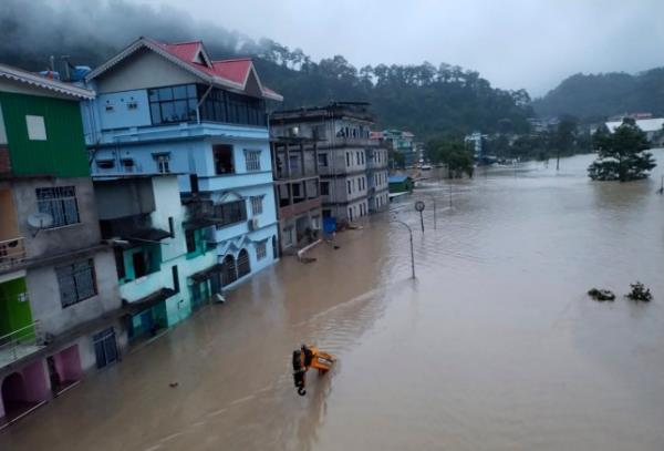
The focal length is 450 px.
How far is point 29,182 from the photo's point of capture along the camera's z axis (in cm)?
1275

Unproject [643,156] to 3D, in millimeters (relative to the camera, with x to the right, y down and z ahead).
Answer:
(42494, -9359, 62000)

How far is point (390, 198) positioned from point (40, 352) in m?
48.8

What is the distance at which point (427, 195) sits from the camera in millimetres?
61469

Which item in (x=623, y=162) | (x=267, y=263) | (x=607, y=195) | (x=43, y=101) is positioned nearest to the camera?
(x=43, y=101)

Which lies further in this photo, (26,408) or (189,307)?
(189,307)

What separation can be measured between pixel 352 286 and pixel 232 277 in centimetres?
631

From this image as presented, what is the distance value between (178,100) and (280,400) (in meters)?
15.6

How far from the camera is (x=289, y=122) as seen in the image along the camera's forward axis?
1571 inches

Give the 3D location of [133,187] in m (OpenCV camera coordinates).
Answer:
(-7.37, -1.40, 16.86)

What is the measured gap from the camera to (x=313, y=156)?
37812mm

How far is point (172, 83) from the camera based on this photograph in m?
22.0

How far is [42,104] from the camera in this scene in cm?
1353

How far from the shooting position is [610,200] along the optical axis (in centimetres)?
4616

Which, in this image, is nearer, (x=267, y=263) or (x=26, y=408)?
(x=26, y=408)

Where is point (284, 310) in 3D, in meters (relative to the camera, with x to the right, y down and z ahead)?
(-2.08, 3.77, 20.11)

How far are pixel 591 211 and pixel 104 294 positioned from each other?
39.7 meters

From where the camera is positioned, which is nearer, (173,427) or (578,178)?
(173,427)

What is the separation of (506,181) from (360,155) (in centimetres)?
4071

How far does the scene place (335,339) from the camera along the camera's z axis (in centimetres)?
1666

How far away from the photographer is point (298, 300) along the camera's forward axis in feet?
69.9

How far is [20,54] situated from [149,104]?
6336 centimetres

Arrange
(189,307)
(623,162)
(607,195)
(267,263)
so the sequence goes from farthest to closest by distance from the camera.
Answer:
(623,162)
(607,195)
(267,263)
(189,307)
